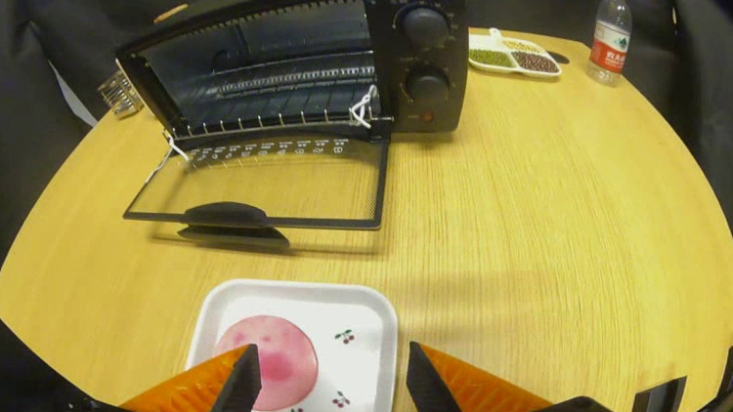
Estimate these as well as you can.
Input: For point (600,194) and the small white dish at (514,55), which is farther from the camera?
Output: I think the small white dish at (514,55).
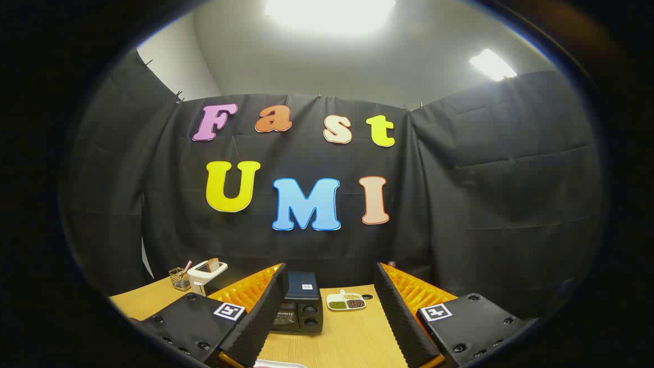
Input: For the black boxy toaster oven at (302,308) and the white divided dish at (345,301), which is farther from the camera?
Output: I think the white divided dish.
